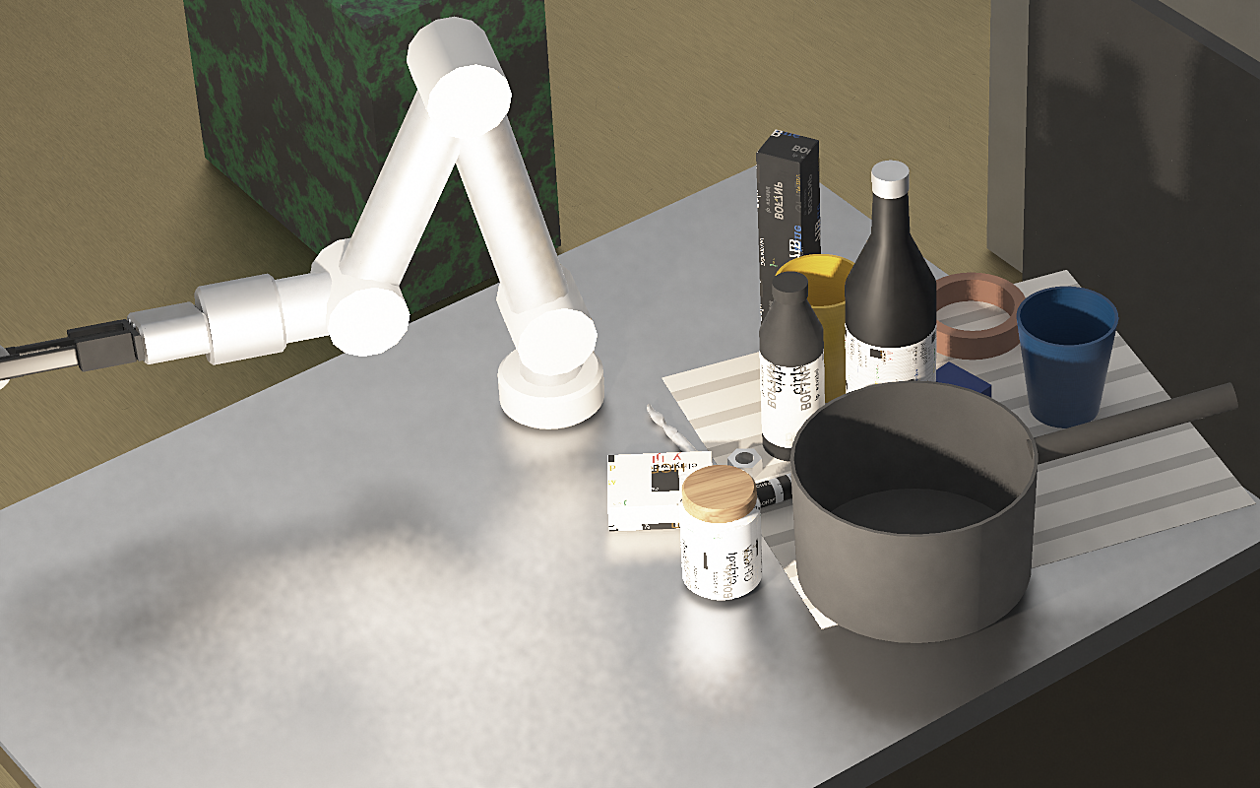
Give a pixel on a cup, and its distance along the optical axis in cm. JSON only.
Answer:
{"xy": [1066, 353], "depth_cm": 318.6}

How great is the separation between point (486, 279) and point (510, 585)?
6.364 feet

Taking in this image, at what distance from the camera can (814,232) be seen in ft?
10.89

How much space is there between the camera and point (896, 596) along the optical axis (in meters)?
3.01

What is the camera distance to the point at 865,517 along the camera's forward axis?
316.3 centimetres

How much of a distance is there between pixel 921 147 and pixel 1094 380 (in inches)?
80.65

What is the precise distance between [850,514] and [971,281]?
0.32 metres

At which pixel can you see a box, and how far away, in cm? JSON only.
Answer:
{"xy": [786, 205], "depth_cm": 327.9}

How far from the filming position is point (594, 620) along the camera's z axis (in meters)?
3.08

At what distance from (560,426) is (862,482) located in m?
0.28

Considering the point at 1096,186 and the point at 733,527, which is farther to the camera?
the point at 1096,186

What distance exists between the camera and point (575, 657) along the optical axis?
3.05m

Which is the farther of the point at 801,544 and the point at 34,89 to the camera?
the point at 34,89

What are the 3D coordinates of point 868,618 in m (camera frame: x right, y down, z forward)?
(0.192, 0.180, 3.039)

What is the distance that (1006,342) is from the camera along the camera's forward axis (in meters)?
3.33

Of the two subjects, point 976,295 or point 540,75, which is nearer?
point 976,295

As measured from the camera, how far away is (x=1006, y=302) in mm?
3379

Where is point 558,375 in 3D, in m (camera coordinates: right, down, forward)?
(-0.062, -0.016, 3.269)

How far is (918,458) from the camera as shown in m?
3.17
